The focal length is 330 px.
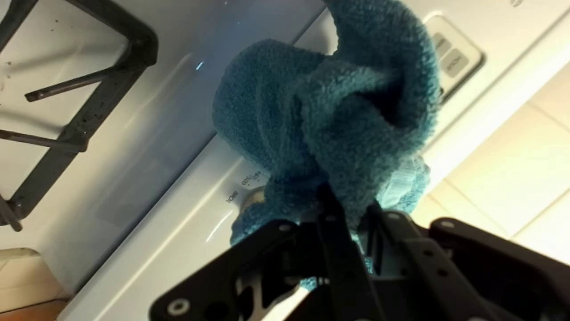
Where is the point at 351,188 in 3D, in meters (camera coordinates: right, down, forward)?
(0.026, 0.011, 0.131)

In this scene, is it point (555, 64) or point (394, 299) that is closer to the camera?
point (394, 299)

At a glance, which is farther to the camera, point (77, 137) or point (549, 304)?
point (77, 137)

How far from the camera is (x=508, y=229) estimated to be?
0.325 m

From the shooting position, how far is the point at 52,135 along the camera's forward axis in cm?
31.4

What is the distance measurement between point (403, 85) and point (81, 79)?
0.255m

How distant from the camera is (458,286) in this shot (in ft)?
0.269

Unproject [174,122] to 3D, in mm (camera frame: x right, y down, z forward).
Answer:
(-116, -41, 341)

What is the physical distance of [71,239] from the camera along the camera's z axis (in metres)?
0.379

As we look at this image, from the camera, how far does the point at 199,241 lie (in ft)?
1.014

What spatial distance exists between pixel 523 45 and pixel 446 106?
70 mm

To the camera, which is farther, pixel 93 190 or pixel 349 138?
pixel 93 190

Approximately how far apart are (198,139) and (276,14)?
14.8 cm

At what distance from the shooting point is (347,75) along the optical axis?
0.429 feet

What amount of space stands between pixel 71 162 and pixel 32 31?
13.3 centimetres

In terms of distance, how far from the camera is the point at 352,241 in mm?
105

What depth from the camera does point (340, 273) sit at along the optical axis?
89 millimetres

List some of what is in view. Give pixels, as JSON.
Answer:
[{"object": "towel", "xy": [267, 98]}]
